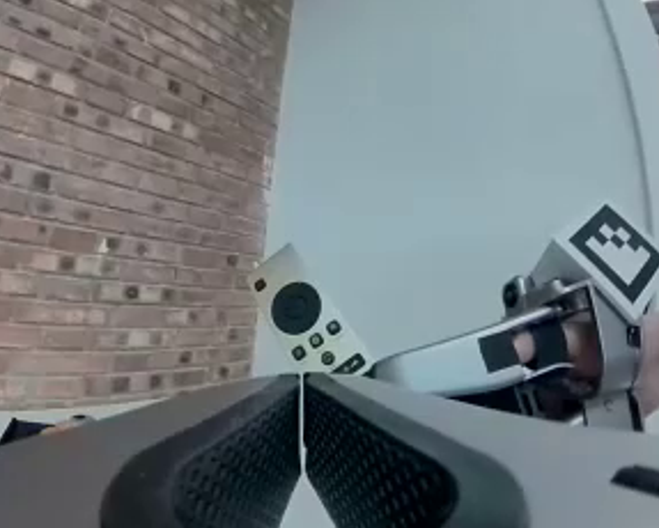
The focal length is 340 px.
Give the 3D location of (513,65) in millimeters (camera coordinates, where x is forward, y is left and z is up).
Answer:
(724, -466, 475)

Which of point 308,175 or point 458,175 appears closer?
point 458,175

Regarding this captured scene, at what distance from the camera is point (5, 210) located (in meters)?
0.56

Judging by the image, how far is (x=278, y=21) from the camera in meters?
1.17

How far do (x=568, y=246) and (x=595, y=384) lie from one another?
0.08 metres

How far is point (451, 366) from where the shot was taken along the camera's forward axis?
177 millimetres

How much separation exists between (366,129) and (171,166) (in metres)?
0.58

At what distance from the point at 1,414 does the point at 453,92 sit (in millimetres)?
1329

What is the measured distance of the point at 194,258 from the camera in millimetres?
962

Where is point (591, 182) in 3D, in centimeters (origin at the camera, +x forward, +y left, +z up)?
(63.1, -55.4, 15.3)

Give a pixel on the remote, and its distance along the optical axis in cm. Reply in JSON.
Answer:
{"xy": [304, 315], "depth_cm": 22.1}

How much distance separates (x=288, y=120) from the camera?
1.17m

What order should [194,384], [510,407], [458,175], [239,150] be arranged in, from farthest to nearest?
[239,150], [194,384], [458,175], [510,407]

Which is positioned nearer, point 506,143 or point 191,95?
point 506,143

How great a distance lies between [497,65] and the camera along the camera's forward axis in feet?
2.45

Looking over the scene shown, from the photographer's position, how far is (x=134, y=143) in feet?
2.57

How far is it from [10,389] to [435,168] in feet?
3.72

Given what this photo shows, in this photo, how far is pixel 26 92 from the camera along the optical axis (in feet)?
1.80
